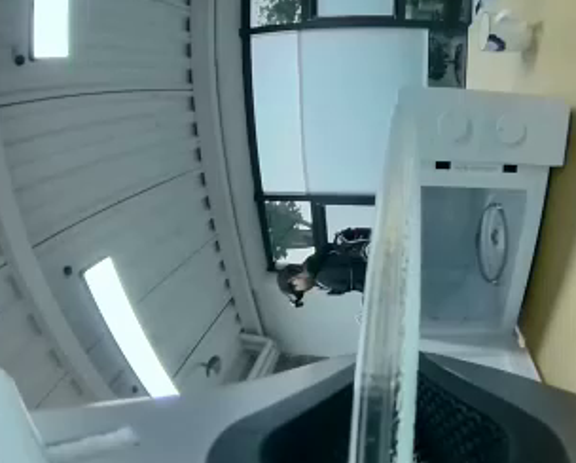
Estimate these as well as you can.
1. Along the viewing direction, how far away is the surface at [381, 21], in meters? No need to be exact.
2.13 m
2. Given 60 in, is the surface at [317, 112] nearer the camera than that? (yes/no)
no
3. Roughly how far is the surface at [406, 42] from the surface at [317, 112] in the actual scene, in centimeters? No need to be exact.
106 cm
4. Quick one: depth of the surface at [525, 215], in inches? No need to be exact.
12 in
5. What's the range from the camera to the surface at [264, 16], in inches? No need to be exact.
100 in
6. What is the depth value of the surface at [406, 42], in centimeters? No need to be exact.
211 cm
